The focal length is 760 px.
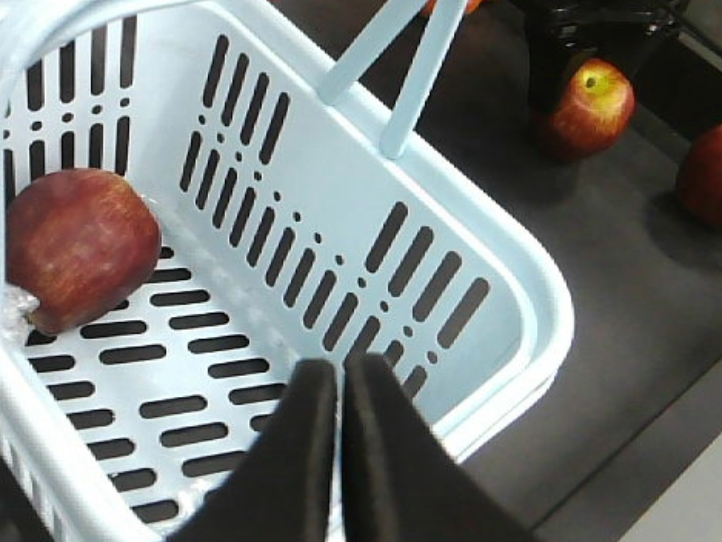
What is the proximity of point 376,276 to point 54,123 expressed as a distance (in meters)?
0.179

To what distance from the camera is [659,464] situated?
377mm

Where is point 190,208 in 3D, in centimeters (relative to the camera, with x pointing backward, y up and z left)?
(-44.6, 3.7, 10.1)

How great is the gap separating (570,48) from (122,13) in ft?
1.431

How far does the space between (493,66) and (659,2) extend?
0.597 feet

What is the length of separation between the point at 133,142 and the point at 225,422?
0.540 feet

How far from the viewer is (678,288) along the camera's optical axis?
575 millimetres

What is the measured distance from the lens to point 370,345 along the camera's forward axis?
1.301ft

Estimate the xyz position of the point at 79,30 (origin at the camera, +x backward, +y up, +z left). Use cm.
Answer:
(-18.5, 6.0, 7.0)

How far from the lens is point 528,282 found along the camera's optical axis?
314 mm

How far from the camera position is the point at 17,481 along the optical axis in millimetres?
343

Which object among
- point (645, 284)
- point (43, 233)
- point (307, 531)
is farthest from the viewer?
point (645, 284)

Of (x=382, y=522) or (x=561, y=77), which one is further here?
(x=561, y=77)

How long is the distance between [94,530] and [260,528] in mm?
150

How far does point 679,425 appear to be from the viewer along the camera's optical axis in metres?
0.396

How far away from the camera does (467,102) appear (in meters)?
0.647

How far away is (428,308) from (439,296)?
1.9 centimetres

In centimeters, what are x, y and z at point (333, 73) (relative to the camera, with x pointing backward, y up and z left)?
(-34.5, 9.1, 1.3)

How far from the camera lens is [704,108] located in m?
0.694

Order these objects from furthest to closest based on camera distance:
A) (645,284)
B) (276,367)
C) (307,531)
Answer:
1. (645,284)
2. (276,367)
3. (307,531)

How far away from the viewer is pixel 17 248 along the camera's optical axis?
0.340 meters

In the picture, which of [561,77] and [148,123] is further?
[561,77]

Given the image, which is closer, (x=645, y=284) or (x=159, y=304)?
(x=159, y=304)
